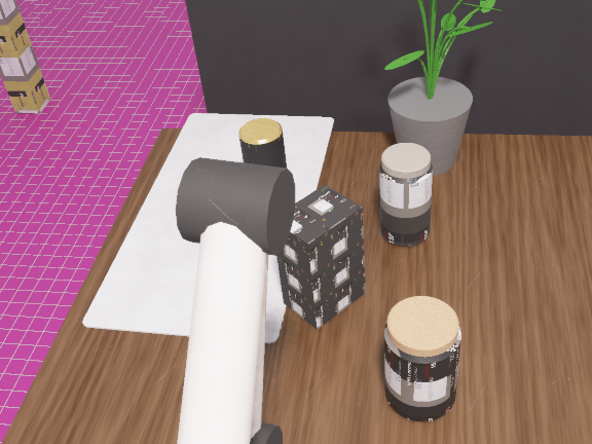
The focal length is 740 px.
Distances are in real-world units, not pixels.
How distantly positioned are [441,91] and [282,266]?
0.413 m

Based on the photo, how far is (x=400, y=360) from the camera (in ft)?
2.580

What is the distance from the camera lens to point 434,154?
1.150 metres

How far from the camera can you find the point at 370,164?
1221mm

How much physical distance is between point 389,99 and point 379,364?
0.438m

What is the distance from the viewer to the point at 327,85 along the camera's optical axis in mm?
1569

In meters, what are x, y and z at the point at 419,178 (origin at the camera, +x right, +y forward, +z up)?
(0.166, 0.988, 0.058)

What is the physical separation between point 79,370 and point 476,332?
50.8 centimetres

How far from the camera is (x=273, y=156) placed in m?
1.106

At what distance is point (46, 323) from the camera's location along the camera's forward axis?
2278 mm

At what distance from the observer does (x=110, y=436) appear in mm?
873

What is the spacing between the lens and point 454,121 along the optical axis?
1.106 meters

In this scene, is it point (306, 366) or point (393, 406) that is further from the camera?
point (306, 366)

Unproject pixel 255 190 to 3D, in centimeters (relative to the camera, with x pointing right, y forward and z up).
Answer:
(-2.9, 53.5, 2.3)

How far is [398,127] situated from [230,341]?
27.47 inches

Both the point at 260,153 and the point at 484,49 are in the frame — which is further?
the point at 484,49

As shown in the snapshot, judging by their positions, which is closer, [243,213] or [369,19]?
[243,213]
